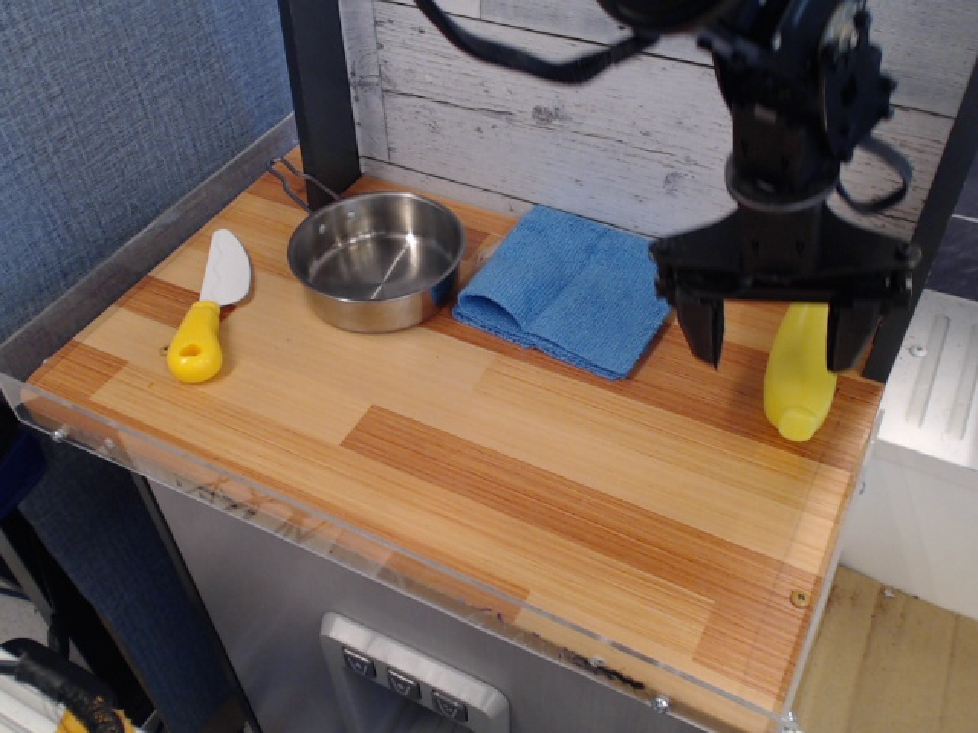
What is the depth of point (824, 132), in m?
0.301
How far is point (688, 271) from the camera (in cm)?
39.1
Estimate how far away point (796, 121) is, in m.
0.301
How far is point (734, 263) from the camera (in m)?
0.374
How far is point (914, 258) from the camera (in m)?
0.355
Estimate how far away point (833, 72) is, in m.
0.281
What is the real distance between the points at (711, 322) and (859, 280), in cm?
6.1
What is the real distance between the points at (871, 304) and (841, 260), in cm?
2.2
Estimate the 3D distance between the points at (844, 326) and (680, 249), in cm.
7.3
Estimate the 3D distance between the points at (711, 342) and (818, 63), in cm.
15.5
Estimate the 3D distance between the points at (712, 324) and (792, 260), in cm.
5.2
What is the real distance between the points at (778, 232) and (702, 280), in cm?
4.7
